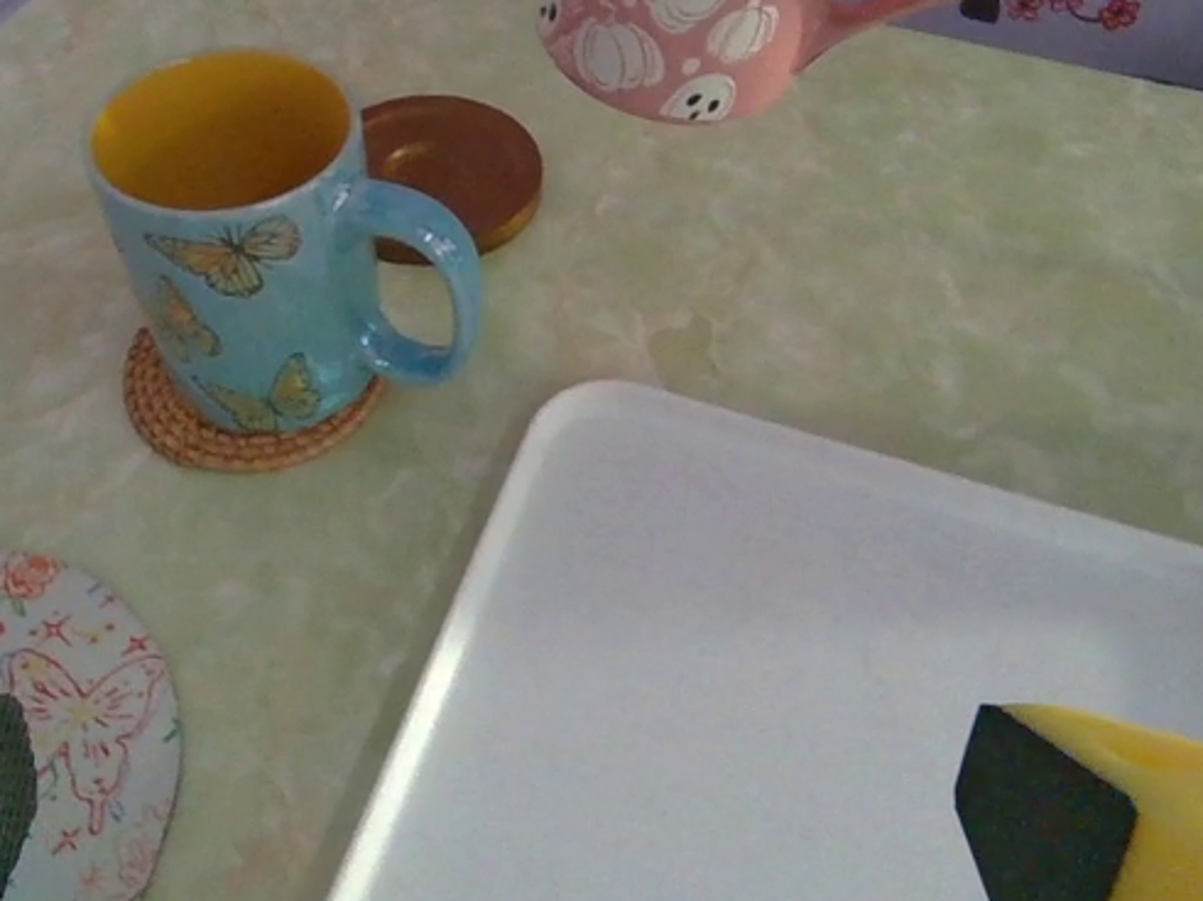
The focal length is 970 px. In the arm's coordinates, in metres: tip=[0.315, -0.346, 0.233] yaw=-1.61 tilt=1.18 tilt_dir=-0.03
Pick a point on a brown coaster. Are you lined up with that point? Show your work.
Brown coaster: at (461, 170)
Going straight down, the gripper lands: below the picture
Offset right in the picture ≈ -0.021 m
Offset up in the picture ≈ 0.330 m
Picture right, in the arm's axes = (cos(yaw), sin(yaw)) = (cos(-1.61), sin(-1.61)) = (-0.039, -0.999)
Picture up, in the arm's axes = (-sin(yaw), cos(yaw)) = (0.999, -0.039)
Move = offset right · picture right + offset up · picture up = -0.021 · (-0.039, -0.999) + 0.330 · (0.999, -0.039) = (0.330, 0.008) m
Goal = tip + move = (0.315, -0.346) + (0.330, 0.008) = (0.645, -0.338) m
Length of the move = √(0.330² + 0.008²) = 0.330 m
Lined up (within 0.02 m)? 0.330 ≥ 0.02, so no
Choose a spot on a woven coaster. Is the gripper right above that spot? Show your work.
Woven coaster: at (189, 427)
Going straight down, the gripper lands: below the picture
Offset right in the picture ≈ -0.121 m
Offset up in the picture ≈ 0.181 m
Picture right, in the arm's axes = (cos(yaw), sin(yaw)) = (cos(-1.61), sin(-1.61)) = (-0.039, -0.999)
Picture up, in the arm's axes = (-sin(yaw), cos(yaw)) = (0.999, -0.039)
Move = offset right · picture right + offset up · picture up = -0.121 · (-0.039, -0.999) + 0.181 · (0.999, -0.039) = (0.186, 0.114) m
Goal = tip + move = (0.315, -0.346) + (0.186, 0.114) = (0.501, -0.232) m
Length of the move = √(0.186² + 0.114²) = 0.218 m
Lined up (within 0.02 m)? 0.218 ≥ 0.02, so no
